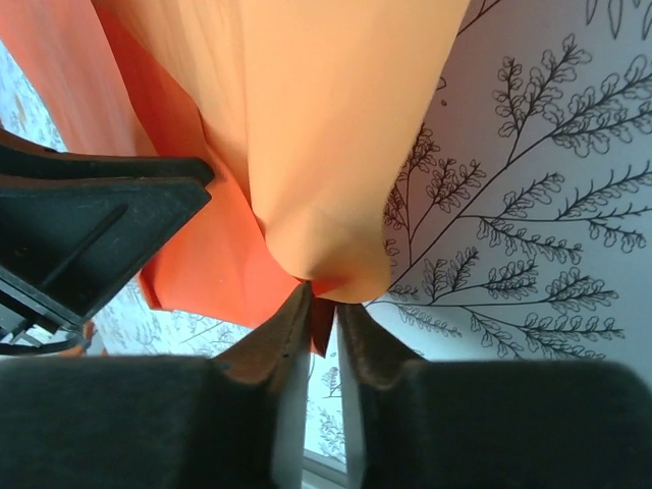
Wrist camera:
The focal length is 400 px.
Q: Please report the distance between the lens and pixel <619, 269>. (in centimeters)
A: Pixel <619, 269> sits 9.1 centimeters from the camera.
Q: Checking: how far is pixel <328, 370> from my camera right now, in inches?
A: Pixel <328, 370> appears at a camera distance of 7.8 inches.
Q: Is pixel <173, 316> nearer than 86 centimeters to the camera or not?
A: Yes.
